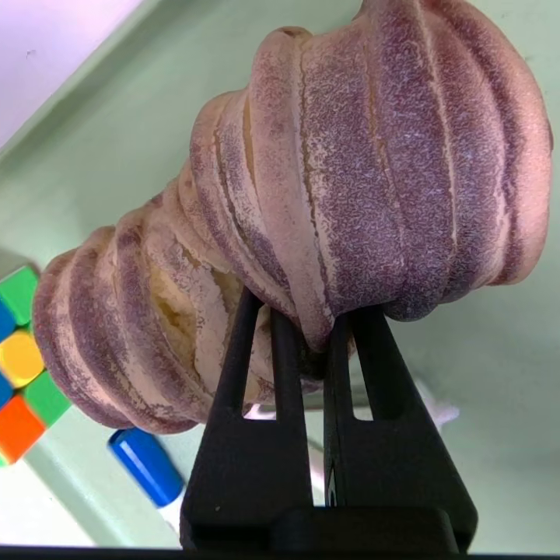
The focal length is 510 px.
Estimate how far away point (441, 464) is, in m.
0.072
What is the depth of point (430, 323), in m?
0.144
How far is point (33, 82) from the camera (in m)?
0.165
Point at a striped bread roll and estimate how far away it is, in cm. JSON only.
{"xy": [375, 155], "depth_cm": 8.0}
